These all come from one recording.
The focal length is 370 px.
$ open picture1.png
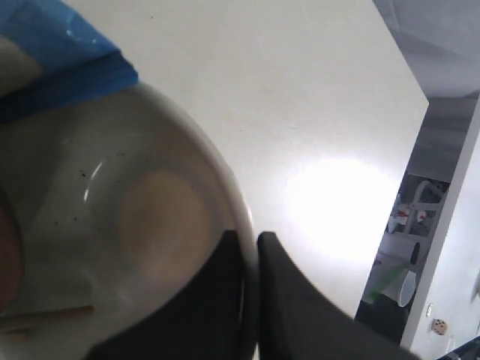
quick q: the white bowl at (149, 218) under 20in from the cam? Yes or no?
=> Yes.
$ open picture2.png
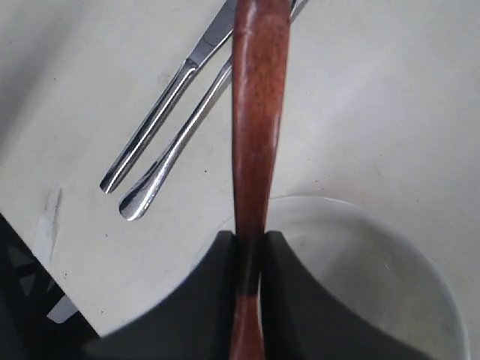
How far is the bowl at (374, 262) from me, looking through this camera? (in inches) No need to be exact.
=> 8
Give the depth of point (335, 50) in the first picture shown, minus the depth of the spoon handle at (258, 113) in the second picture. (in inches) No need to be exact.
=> 11
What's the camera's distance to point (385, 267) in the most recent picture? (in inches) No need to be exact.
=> 8
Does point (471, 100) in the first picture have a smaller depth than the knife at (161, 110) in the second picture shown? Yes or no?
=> No.
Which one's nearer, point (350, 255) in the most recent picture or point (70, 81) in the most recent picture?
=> point (350, 255) in the most recent picture
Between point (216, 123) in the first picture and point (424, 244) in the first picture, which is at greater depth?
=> point (424, 244) in the first picture
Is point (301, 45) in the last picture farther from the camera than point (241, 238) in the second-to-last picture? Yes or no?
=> Yes.
